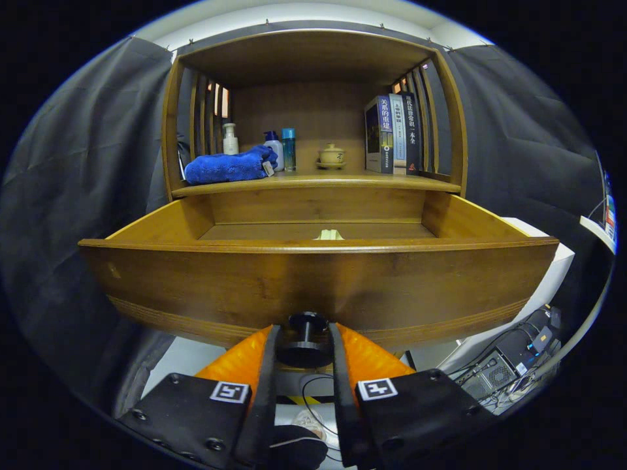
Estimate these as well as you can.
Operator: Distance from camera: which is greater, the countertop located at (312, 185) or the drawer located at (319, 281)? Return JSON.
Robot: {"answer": "countertop"}
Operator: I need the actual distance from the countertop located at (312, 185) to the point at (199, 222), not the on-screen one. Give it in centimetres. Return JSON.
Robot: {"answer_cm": 26.7}
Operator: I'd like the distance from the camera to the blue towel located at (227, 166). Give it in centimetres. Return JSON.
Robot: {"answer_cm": 36.4}
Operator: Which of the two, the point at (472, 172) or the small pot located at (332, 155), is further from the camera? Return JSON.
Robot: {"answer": "point at (472, 172)"}
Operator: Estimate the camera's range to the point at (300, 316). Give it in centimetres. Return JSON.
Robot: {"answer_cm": 14.0}
